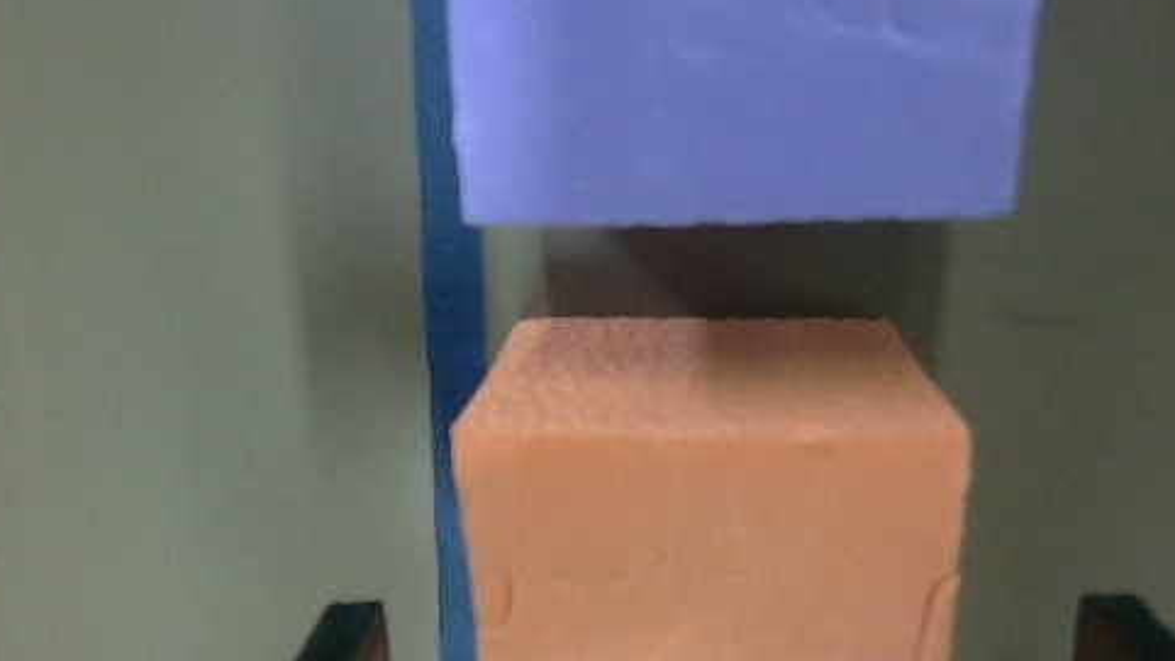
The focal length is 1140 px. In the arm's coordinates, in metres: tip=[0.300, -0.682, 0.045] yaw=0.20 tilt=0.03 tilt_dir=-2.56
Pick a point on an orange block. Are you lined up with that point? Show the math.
Orange block: pixel (713, 510)
Spot straight below the gripper: (730, 625)
Gap right in the picture ≈ -0.002 m
Gap up in the picture ≈ 0.026 m
Picture right, in the arm's axes = (cos(yaw), sin(yaw)) = (cos(0.20), sin(0.20)) = (0.980, 0.199)
Picture up, in the arm's axes = (-sin(yaw), cos(yaw)) = (-0.199, 0.980)
Move = gap right × picture right + gap up × picture up = -0.002 × (0.980, 0.199) + 0.026 × (-0.199, 0.980) = (-0.007, 0.025) m
New position = tip + move = (0.300, -0.682) + (-0.007, 0.025) = (0.293, -0.657) m
Distance to move = √((-0.007)² + 0.025²) = 0.026 m
Lined up (within 0.02 m)? 0.026 ≥ 0.02, so no
